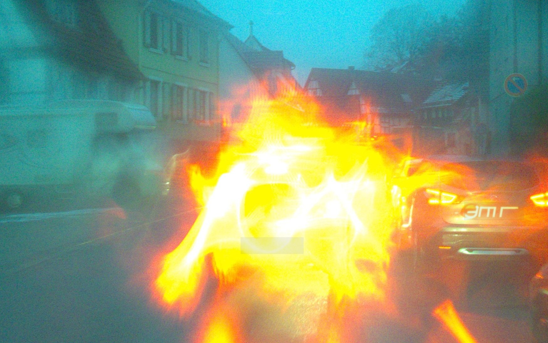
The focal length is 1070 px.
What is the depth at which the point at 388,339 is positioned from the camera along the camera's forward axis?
9.43 metres

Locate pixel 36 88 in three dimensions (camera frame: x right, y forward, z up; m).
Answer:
(-7.85, 35.41, 2.73)

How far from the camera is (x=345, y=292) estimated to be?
11798 mm

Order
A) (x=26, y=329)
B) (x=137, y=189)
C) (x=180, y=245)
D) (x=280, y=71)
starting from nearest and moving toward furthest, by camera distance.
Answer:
1. (x=26, y=329)
2. (x=180, y=245)
3. (x=137, y=189)
4. (x=280, y=71)

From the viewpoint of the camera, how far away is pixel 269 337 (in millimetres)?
11728

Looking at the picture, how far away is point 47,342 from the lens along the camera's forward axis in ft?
28.6

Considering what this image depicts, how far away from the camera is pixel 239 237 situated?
1185cm

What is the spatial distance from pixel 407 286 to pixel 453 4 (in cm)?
1533

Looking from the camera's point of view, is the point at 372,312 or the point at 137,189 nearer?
the point at 372,312

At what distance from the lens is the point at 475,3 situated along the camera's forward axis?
1065 inches

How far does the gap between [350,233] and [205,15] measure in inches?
1447

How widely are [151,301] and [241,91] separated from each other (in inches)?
2286

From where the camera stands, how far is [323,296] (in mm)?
11583

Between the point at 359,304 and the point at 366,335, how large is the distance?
6.85 feet

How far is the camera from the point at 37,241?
17.5 meters

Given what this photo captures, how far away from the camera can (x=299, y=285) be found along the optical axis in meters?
11.7

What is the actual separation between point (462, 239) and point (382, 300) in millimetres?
1851

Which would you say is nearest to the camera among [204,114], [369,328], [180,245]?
[369,328]

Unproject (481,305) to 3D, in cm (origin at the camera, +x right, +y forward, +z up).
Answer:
(251, 1302, -161)

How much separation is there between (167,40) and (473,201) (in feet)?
108

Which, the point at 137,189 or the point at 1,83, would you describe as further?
the point at 1,83

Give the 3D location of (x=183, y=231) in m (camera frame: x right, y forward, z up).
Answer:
(-1.01, 11.91, -0.67)

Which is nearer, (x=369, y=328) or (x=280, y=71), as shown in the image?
(x=369, y=328)
